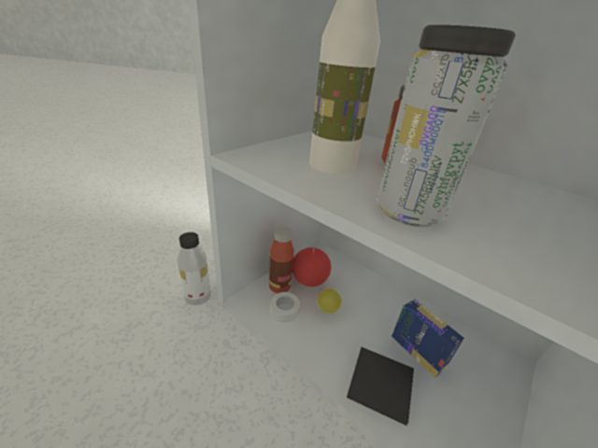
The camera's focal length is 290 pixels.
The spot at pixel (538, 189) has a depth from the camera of 36.1 centimetres.
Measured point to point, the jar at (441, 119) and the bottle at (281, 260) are 34.7 centimetres apart.
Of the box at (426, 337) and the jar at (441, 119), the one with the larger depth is the box.
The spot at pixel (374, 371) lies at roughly 42.0 centimetres from the camera.
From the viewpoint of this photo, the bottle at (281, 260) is 50.1 centimetres away.
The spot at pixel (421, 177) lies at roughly 23.5 centimetres from the camera.
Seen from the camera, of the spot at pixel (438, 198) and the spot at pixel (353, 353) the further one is the spot at pixel (353, 353).
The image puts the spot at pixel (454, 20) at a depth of 37.5 centimetres.
